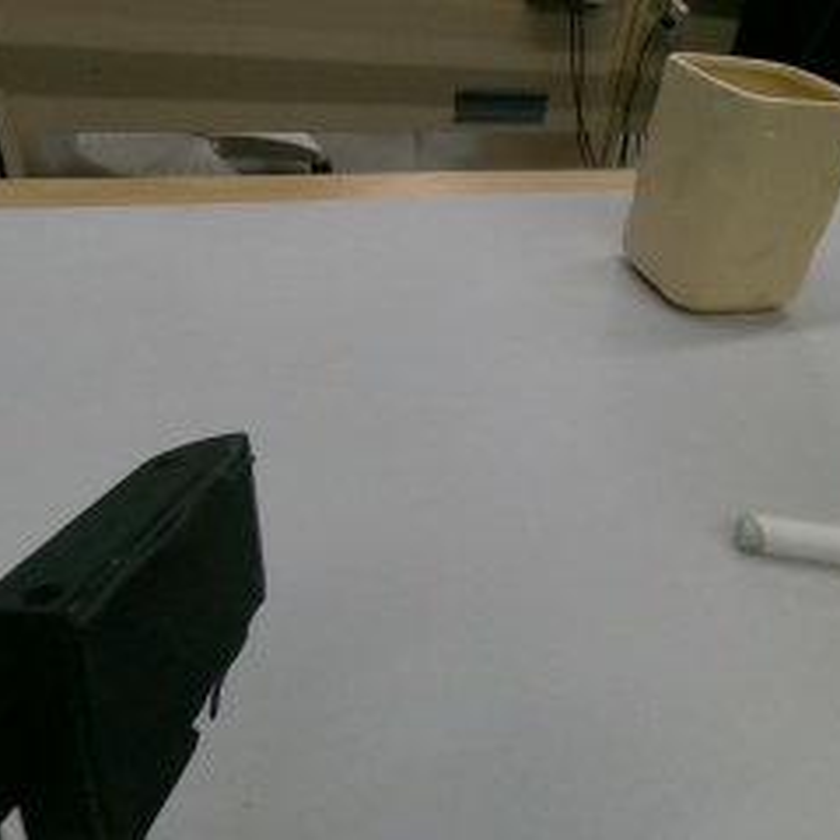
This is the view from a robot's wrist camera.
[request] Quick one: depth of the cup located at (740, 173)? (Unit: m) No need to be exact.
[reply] 0.34
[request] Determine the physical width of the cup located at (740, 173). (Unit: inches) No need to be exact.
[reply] 4
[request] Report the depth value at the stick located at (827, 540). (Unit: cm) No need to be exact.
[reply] 25
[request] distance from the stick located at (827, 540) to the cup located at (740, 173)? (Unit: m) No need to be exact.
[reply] 0.17
